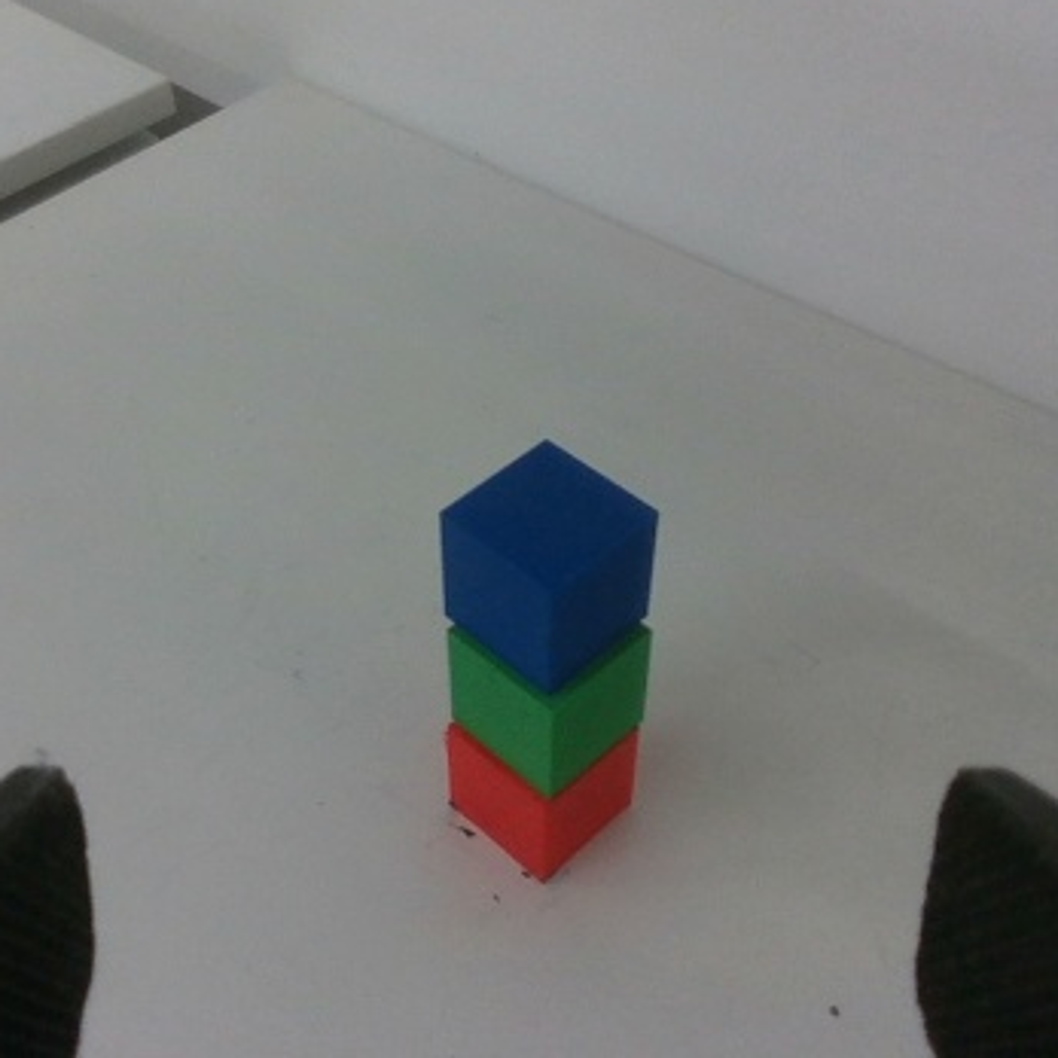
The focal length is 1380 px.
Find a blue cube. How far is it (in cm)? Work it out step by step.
Pixel: (547, 535)
Edges: (464, 494), (631, 627)
Size in the image = √((631 − 464)² + (627 − 494)²) = 213 px
Actual size ≈ 6.9 cm
Distance from the camera = focal length × actual size / size in the image = 1380 × 6.9 / 213 = 44.7 cm
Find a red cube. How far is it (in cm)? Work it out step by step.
Pixel: (541, 827)
Edges: (453, 800), (627, 806)
Size in the image = √((627 − 453)² + (806 − 800)²) = 174 px
Actual size ≈ 6.5 cm
Distance from the camera = focal length × actual size / size in the image = 1380 × 6.5 / 174 = 51.6 cm
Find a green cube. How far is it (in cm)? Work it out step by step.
Pixel: (547, 733)
Edges: (456, 714), (642, 711)
Size in the image = √((642 − 456)² + (714 − 711)²) = 186 px
Actual size ≈ 6.5 cm
Distance from the camera = focal length × actual size / size in the image = 1380 × 6.5 / 186 = 48.2 cm
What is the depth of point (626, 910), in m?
0.503
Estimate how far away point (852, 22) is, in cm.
63.8
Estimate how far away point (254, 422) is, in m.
0.686
